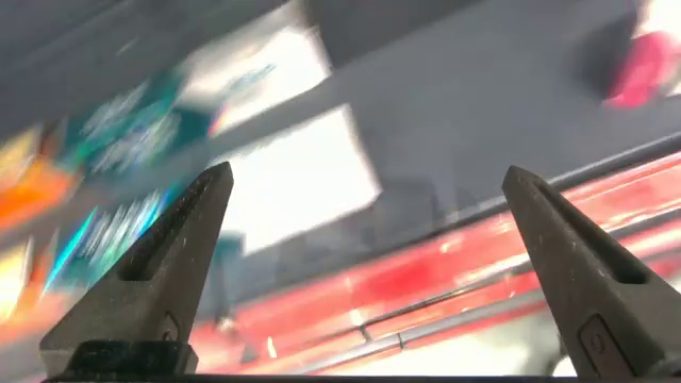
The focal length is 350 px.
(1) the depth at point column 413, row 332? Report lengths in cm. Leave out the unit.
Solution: 21.3
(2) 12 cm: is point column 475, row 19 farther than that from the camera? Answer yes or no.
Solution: Yes.
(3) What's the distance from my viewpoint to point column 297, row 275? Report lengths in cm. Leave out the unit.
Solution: 22.5
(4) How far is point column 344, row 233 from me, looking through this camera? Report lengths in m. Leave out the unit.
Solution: 0.227
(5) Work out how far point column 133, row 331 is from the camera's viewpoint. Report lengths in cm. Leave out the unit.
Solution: 6.7
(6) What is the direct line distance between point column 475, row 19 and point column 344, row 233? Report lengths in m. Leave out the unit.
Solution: 0.192
